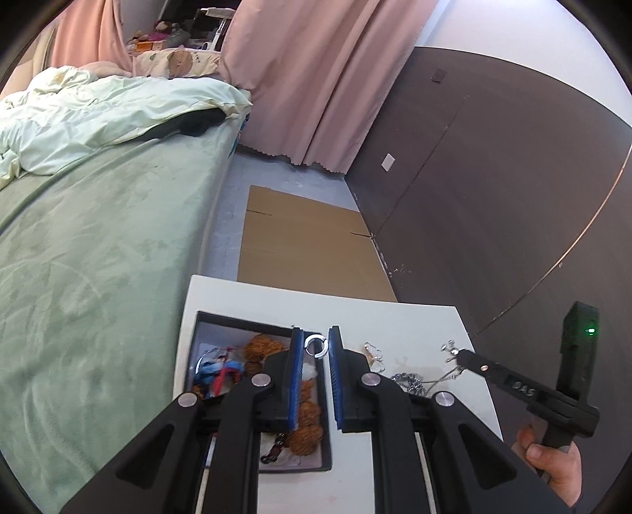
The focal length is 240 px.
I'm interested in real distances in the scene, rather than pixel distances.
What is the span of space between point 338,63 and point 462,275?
1.300 m

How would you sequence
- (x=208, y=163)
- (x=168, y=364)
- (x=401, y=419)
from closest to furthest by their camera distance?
(x=401, y=419), (x=168, y=364), (x=208, y=163)

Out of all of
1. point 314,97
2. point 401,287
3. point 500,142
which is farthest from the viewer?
point 314,97

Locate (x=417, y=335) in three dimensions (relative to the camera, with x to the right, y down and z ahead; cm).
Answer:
(15.3, 9.7, 33.4)

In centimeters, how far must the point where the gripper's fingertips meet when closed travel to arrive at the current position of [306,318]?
15.6

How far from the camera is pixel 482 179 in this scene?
2.278 feet

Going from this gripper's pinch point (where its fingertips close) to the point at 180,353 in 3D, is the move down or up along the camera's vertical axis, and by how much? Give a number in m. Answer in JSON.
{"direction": "down", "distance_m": 0.044}

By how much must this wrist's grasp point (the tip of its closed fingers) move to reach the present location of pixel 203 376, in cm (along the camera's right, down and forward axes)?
(-9.0, 5.0, 3.6)

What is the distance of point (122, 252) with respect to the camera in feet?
0.758

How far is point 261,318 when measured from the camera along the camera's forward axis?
26.0cm

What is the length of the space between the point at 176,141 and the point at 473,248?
0.968m

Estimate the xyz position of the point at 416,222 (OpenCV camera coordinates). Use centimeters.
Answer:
(46.0, -22.1, 102.8)

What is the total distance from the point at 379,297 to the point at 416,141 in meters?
0.820

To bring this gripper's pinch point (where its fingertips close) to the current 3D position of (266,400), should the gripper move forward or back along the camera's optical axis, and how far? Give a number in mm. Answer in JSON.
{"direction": "back", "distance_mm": 62}

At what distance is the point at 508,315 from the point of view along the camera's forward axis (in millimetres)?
563

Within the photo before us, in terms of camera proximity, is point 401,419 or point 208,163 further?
point 208,163

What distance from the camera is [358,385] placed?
74 millimetres

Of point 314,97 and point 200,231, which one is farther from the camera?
point 314,97

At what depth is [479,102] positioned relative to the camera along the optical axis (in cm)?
65.8

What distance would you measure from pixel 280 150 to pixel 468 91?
1.212 m

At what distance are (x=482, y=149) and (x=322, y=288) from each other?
33.92 inches

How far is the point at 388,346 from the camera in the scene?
302mm

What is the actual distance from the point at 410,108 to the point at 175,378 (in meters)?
1.519

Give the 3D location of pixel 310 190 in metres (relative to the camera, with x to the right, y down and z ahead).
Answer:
(-0.035, -0.498, 1.451)

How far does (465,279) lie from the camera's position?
0.750 m

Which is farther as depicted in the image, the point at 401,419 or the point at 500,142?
the point at 500,142

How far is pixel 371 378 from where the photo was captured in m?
0.076
